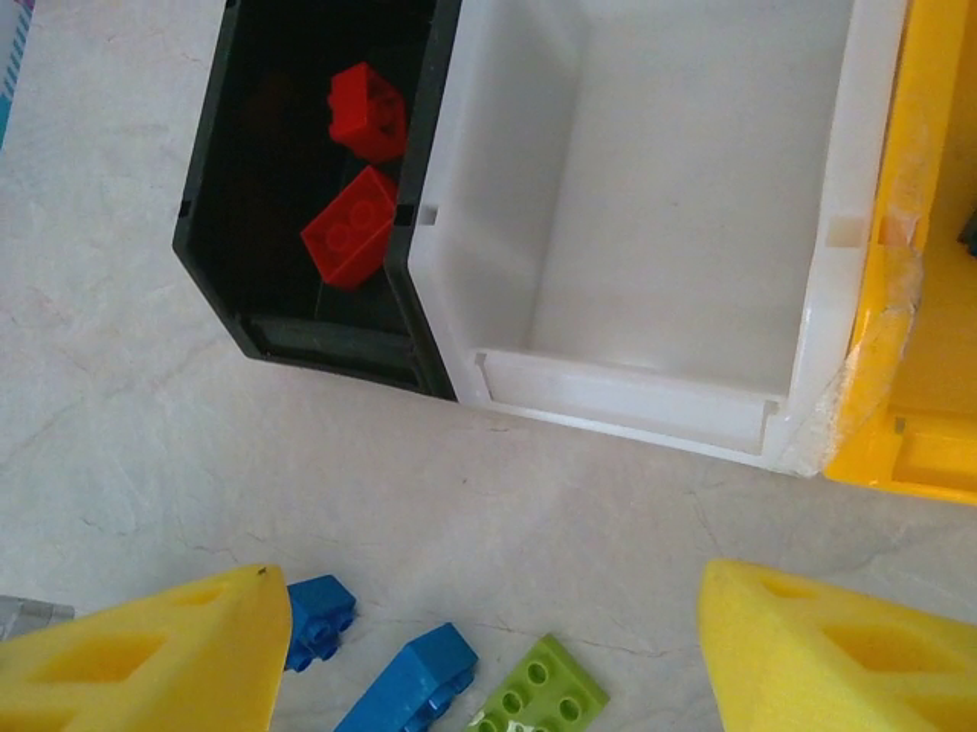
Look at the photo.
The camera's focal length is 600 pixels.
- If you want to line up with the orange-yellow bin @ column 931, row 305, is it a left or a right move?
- Right
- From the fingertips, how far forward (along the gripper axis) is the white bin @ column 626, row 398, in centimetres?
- 9.7 cm
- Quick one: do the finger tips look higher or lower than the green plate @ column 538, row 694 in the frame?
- Higher
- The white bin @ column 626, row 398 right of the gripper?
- Yes
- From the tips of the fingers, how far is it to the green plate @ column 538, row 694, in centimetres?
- 15.6 cm
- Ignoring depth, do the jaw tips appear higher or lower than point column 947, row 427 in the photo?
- Lower
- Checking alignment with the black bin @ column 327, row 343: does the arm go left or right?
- Left
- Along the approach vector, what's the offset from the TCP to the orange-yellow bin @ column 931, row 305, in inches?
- 4.1 in
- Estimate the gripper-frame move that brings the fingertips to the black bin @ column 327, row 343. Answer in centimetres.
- 6.6 cm to the left, 2.9 cm down and 16.1 cm forward
